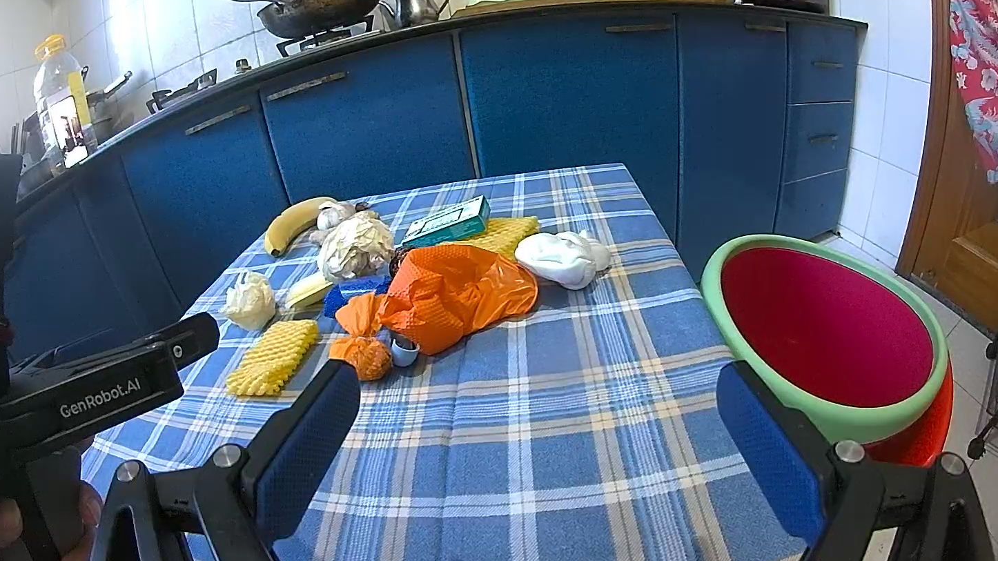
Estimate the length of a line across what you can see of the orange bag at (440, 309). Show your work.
Real span ≈ 7.2 cm
Endpoints: (413, 249), (456, 342)
Span in the image = √((456 - 413)² + (342 - 249)²) = 102 px
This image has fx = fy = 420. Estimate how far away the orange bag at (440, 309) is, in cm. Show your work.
Distance from the camera = focal length · real span / span in the image = 420 · 7.2 / 102 = 29.6 cm
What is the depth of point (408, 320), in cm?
26.6
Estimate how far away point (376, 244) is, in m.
0.329
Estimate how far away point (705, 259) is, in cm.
112.2
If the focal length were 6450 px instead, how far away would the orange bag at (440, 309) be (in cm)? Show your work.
Distance from the camera = focal length · real span / span in the image = 6450 · 7.2 / 102 = 455.3 cm
